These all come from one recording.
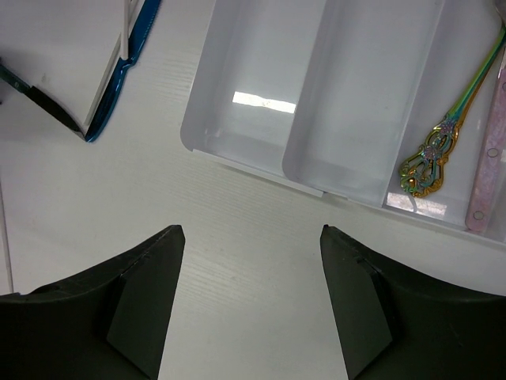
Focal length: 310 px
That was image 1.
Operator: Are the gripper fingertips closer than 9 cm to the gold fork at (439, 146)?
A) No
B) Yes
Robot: A) No
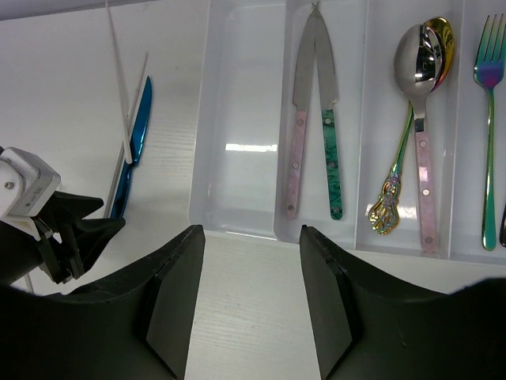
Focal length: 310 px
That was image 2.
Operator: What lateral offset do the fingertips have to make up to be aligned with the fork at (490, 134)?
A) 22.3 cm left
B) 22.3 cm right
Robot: B) 22.3 cm right
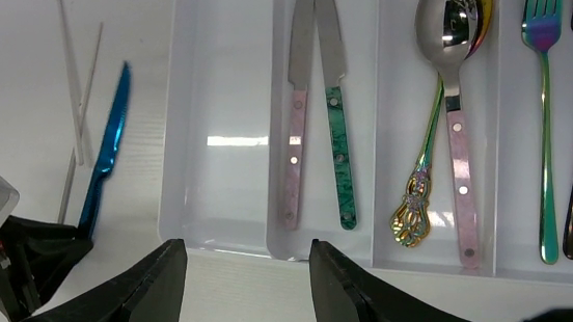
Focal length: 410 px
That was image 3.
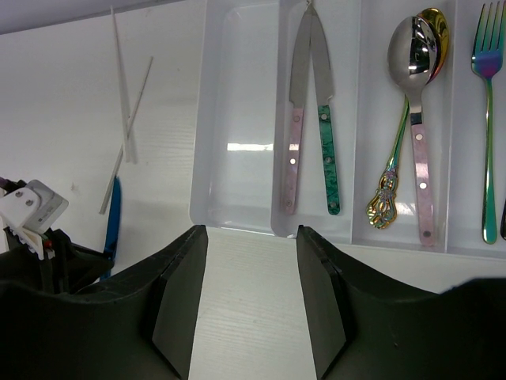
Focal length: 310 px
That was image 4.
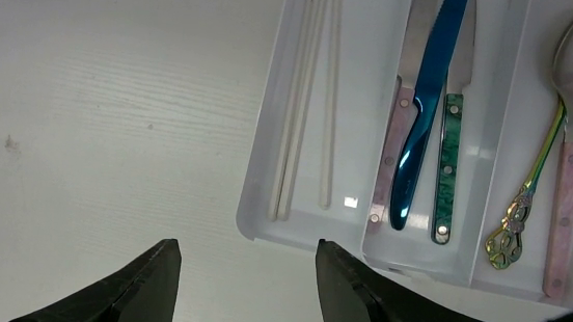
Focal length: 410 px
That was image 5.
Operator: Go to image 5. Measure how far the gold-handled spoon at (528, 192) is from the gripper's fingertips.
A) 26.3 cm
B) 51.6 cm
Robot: A) 26.3 cm
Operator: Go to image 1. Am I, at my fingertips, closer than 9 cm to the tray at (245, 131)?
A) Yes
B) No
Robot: B) No
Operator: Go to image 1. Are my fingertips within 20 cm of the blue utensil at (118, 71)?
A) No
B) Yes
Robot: A) No
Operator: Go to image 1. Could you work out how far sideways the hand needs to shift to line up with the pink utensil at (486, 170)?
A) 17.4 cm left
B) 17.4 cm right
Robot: B) 17.4 cm right
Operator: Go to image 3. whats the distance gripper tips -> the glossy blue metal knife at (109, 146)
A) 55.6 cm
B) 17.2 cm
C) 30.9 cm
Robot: C) 30.9 cm
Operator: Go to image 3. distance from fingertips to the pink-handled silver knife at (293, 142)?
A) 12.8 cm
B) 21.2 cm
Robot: B) 21.2 cm
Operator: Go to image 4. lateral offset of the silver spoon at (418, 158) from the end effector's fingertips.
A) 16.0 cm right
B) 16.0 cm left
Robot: A) 16.0 cm right
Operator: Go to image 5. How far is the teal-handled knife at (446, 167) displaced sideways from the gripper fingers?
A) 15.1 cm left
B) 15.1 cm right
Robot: B) 15.1 cm right
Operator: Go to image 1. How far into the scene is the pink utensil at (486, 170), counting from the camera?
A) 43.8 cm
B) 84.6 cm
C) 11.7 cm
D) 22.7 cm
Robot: D) 22.7 cm
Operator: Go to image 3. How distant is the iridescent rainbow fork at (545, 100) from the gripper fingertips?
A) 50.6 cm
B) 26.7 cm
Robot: B) 26.7 cm
